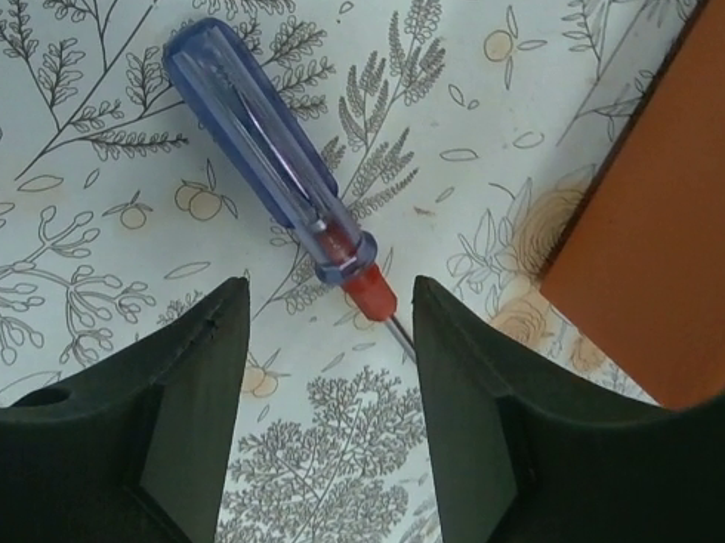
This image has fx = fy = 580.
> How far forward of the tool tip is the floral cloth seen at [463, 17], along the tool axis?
Roughly 7.0 cm.
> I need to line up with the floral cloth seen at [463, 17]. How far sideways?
Right 3.8 cm.
